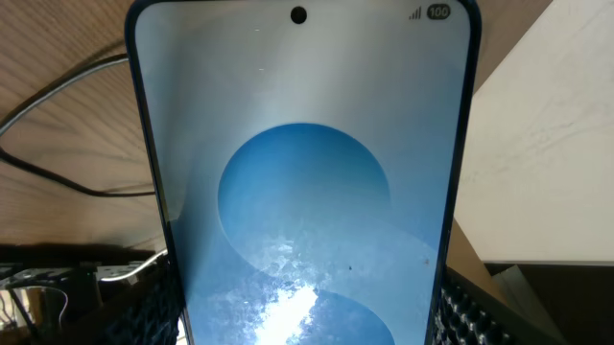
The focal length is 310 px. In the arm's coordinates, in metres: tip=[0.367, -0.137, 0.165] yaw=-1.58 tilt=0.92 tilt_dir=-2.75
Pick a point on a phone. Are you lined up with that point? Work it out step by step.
Phone: at (303, 95)
Spot straight below the gripper: (306, 283)
Gap right in the picture ≈ 0.018 m
Gap up in the picture ≈ 0.037 m
Picture right, in the arm's axes = (cos(yaw), sin(yaw)) = (cos(-1.58), sin(-1.58)) = (-0.009, -1.000)
Picture up, in the arm's axes = (-sin(yaw), cos(yaw)) = (1.000, -0.009)
Move = gap right * picture right + gap up * picture up = 0.018 * (-0.009, -1.000) + 0.037 * (1.000, -0.009) = (0.037, -0.018) m
Goal = tip + move = (0.367, -0.137) + (0.037, -0.018) = (0.404, -0.155) m
Length of the move = sqrt(0.037^2 + (-0.018)^2) = 0.041 m
Lined up (within 0.02 m)? 0.041 >= 0.02, so no
